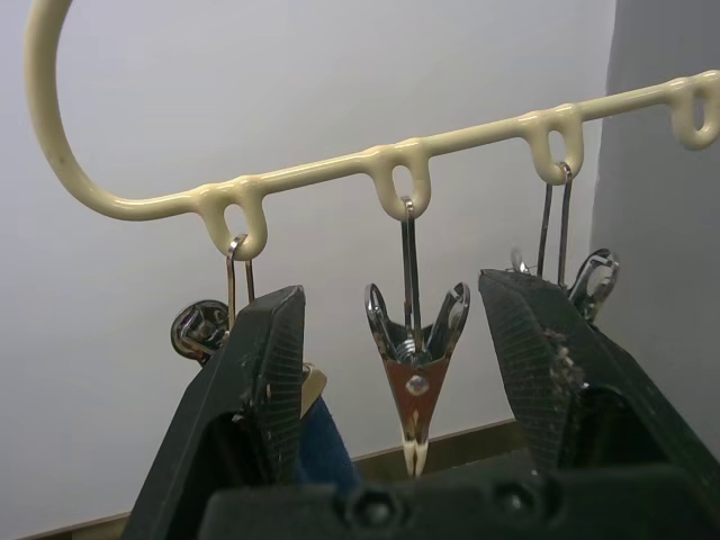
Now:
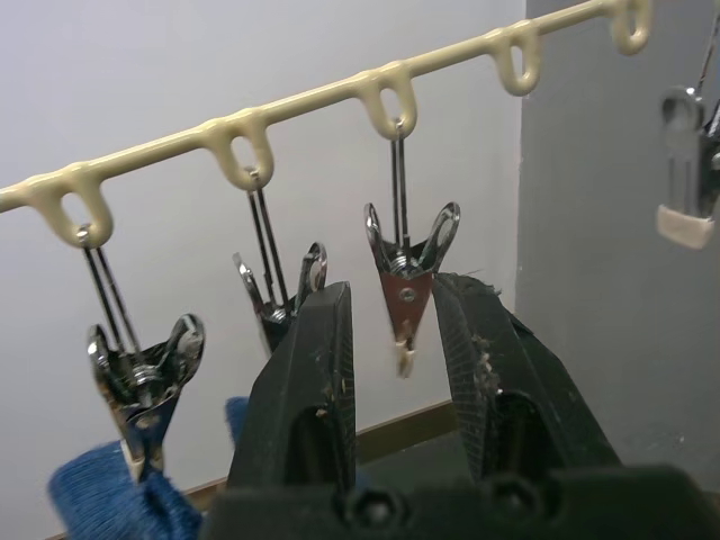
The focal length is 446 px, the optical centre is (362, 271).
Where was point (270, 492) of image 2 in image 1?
on the gripper
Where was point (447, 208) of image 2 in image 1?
moved
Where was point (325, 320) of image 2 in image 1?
on the gripper
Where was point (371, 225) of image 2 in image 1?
moved
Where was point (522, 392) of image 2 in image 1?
on the gripper
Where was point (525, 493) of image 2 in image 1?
on the gripper
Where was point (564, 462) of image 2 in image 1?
on the gripper
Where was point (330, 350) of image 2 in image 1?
on the gripper
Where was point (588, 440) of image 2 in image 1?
on the gripper
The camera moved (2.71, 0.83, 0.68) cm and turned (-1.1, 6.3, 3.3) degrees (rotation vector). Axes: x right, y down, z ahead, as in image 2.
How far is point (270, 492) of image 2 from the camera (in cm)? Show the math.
In image 1: it moves with the camera, so can't triangulate
Depth ≈ 5.2 cm
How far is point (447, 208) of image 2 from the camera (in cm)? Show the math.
In image 1: it moved, so can't triangulate
Depth ≈ 22.0 cm
